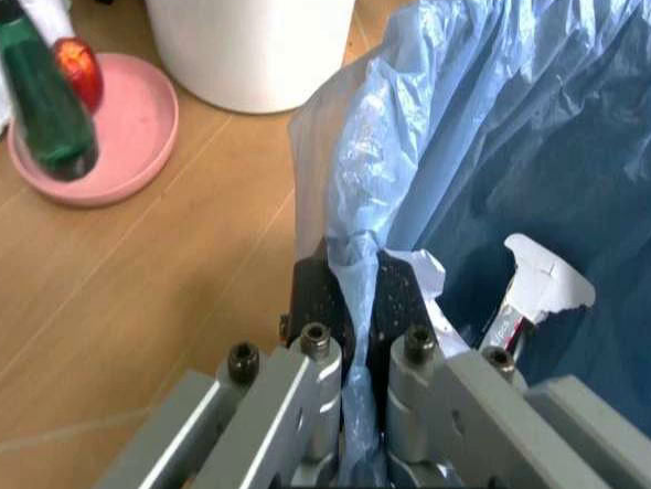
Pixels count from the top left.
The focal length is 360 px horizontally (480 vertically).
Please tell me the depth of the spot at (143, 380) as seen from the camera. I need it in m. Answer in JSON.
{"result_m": 0.384}

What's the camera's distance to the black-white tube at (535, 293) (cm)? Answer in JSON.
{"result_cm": 22.6}

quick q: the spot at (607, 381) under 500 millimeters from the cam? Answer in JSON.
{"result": true}

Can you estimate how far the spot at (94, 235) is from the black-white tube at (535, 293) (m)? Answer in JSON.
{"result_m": 0.476}

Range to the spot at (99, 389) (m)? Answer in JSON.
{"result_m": 0.372}

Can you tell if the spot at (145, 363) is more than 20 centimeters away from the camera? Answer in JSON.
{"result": true}

